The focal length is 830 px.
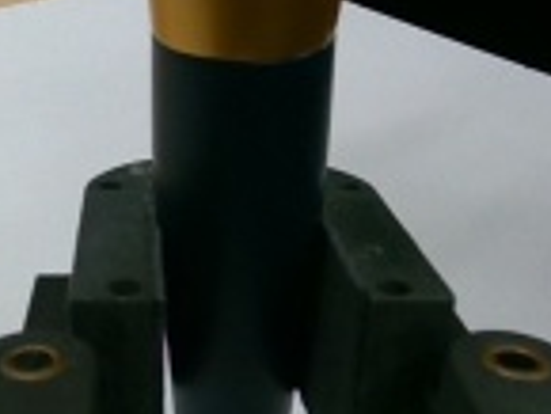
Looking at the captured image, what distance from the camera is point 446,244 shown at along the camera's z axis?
0.358 m

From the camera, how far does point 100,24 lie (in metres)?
0.496

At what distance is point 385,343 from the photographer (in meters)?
0.070

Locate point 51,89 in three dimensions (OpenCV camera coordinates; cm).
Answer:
(-11.5, -6.1, 40.9)

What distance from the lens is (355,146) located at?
421 mm

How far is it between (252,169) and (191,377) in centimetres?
2.6

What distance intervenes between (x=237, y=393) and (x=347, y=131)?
0.358 meters

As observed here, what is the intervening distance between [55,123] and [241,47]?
0.331m

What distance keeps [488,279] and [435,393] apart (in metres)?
0.282

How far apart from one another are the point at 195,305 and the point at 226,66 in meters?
0.026

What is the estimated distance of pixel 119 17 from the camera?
515mm

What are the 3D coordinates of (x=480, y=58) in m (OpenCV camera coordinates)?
(0.135, -0.101, 0.576)

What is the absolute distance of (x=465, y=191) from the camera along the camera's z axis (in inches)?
15.92

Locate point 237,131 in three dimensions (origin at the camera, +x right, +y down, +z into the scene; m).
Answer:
(-0.003, -0.006, 0.069)

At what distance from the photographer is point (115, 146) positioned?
0.372 metres

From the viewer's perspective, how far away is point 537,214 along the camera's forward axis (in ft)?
1.309

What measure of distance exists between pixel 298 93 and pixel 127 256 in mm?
21

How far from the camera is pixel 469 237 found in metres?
0.368
